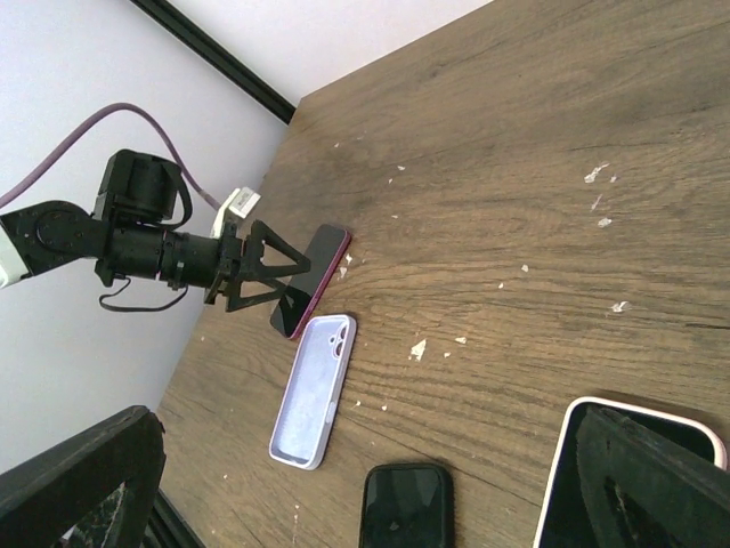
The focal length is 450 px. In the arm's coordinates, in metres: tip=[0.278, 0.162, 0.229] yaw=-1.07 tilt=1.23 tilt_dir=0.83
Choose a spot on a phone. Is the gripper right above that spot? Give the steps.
Phone: at (408, 497)
Where the gripper would land: (663, 542)
Offset right in the image: about -0.148 m
Offset up in the image: about 0.038 m
Image right, in the arm's axes = (cos(yaw), sin(yaw)) = (cos(-1.07), sin(-1.07)) = (0.480, -0.877)
Image up, in the arm's axes = (-sin(yaw), cos(yaw)) = (0.877, 0.480)
Move = offset right * image right + offset up * image up = -0.148 * (0.480, -0.877) + 0.038 * (0.877, 0.480) = (-0.038, 0.148) m
Target = tip + move = (0.278, 0.162) + (-0.038, 0.148) = (0.240, 0.310) m
Length of the move = sqrt((-0.038)^2 + 0.148^2) = 0.153 m
Lined up (within 0.02 m)? 0.153 >= 0.02, so no
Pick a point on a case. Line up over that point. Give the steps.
Case: at (305, 419)
Where the gripper would land: (663, 542)
Offset right in the image: about -0.277 m
Offset up in the image: about 0.125 m
Image right, in the arm's axes = (cos(yaw), sin(yaw)) = (cos(-1.07), sin(-1.07)) = (0.480, -0.877)
Image up, in the arm's axes = (-sin(yaw), cos(yaw)) = (0.877, 0.480)
Move = offset right * image right + offset up * image up = -0.277 * (0.480, -0.877) + 0.125 * (0.877, 0.480) = (-0.023, 0.303) m
Target = tip + move = (0.278, 0.162) + (-0.023, 0.303) = (0.255, 0.465) m
Length of the move = sqrt((-0.023)^2 + 0.303^2) = 0.304 m
Lined up already (within 0.02 m)? 0.304 >= 0.02, so no
